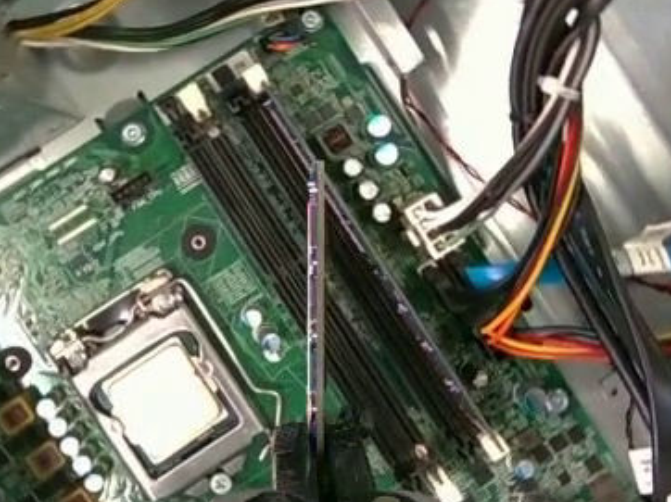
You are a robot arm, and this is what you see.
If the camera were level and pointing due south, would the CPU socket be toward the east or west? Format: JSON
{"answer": "east"}

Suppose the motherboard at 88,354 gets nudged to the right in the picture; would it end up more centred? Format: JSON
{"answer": "yes"}

